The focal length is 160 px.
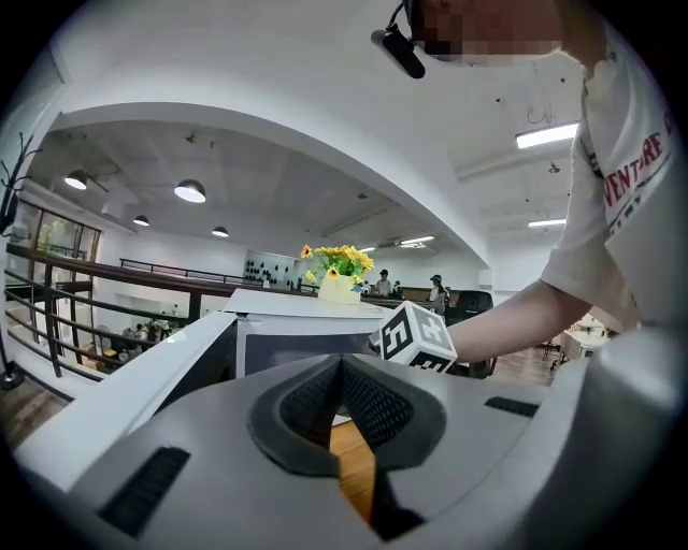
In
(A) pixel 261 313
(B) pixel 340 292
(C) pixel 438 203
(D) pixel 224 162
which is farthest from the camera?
(D) pixel 224 162

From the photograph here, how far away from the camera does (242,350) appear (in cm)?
18.4

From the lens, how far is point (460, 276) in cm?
462.5

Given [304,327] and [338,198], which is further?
[338,198]

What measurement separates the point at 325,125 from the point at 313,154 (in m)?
0.263

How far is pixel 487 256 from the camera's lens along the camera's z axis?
352.6 centimetres

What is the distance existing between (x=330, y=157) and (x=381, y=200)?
316.7 centimetres

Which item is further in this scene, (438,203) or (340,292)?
(438,203)

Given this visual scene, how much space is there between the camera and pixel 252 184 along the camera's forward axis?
359.0 centimetres

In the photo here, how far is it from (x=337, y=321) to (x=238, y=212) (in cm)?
609.3

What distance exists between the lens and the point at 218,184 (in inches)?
133.19

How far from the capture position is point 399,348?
0.527ft

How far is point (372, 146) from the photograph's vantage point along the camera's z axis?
1.288 metres

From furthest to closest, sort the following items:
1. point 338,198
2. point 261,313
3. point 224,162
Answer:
point 338,198 → point 224,162 → point 261,313

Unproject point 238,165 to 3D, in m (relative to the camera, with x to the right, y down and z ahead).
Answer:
(-2.335, -2.473, 2.850)

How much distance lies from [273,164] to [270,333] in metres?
3.938

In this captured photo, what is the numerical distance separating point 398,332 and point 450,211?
110.45 inches

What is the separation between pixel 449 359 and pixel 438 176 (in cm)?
279.1

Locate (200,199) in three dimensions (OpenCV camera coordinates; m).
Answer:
(-2.188, -1.187, 1.886)

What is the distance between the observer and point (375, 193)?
3723 millimetres

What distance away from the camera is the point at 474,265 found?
169.76 inches

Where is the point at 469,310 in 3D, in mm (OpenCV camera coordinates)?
(1108, 307, 1192)

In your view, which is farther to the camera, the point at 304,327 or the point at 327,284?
the point at 327,284
